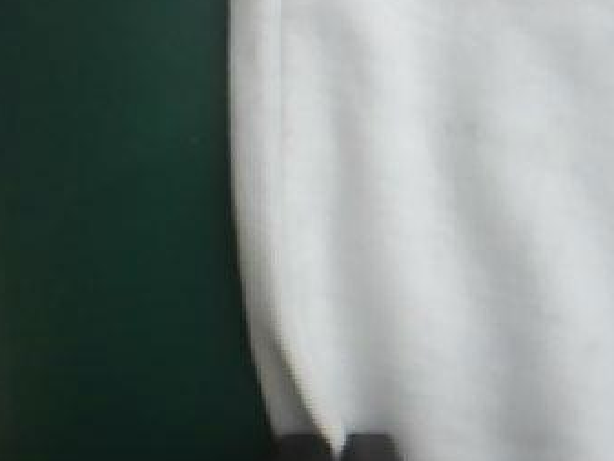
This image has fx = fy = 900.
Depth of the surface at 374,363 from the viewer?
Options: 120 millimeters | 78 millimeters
120 millimeters

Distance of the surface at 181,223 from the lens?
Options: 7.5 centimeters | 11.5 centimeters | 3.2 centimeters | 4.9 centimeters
11.5 centimeters

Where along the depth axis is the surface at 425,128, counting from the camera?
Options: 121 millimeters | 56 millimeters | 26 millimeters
121 millimeters

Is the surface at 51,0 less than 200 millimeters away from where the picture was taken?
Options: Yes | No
Yes

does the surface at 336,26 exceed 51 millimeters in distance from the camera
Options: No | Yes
Yes

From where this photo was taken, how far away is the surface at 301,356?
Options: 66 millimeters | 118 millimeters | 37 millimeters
118 millimeters

